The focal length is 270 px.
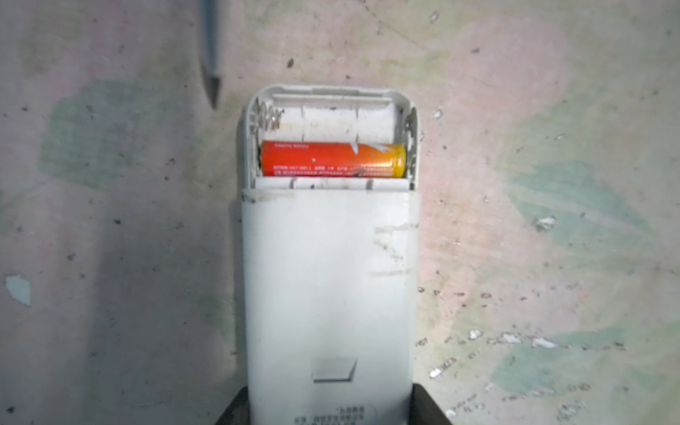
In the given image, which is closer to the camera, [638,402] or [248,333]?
[248,333]

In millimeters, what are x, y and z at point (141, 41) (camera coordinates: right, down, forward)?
(-68, -54, 95)

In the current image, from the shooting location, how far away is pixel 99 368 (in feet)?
0.319

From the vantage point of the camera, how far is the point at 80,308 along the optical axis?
0.097 m

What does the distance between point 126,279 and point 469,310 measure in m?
0.129

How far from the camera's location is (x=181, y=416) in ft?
0.319

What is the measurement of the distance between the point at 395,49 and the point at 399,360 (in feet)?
0.305

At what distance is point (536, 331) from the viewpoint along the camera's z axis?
96 mm

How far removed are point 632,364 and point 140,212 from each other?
188mm

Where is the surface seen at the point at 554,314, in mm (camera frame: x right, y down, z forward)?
(77, 35, 96)

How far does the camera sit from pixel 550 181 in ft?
0.312

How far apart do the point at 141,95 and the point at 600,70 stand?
0.152 meters

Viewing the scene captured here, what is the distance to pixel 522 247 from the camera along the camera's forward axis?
0.314ft

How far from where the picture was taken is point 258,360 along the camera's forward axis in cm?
7.4

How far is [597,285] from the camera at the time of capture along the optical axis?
0.314ft

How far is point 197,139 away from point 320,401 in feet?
0.299

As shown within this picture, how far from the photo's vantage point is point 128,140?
3.75 inches

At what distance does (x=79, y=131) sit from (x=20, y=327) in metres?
0.078

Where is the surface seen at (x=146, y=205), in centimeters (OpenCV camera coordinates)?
(-7.1, -0.2, 9.6)
